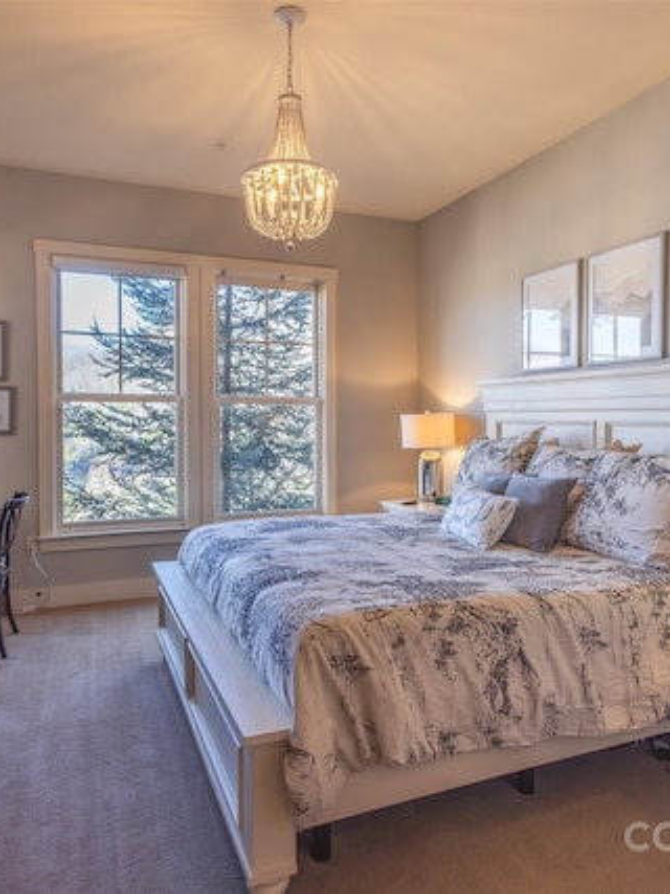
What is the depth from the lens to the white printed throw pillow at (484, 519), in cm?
281.4
